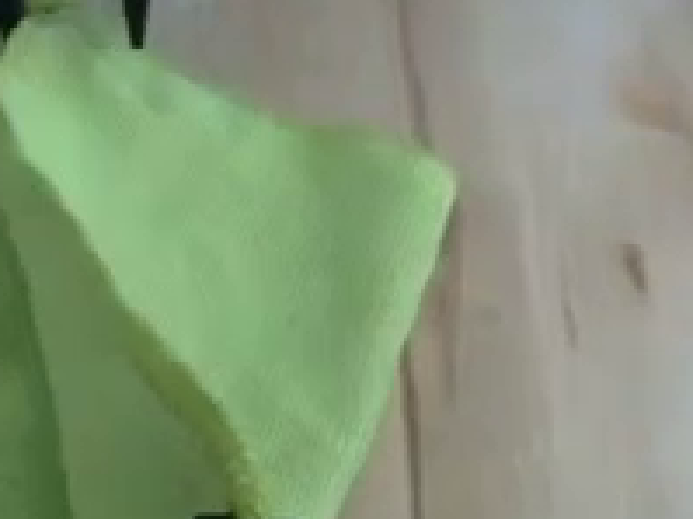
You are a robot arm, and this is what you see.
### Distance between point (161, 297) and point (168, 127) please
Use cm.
Best guess: 6 cm.

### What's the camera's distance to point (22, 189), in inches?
It's roughly 12 in from the lens.

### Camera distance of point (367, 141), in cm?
Depth: 36 cm.

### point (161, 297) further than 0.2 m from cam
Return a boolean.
True

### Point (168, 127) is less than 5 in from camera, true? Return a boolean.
False

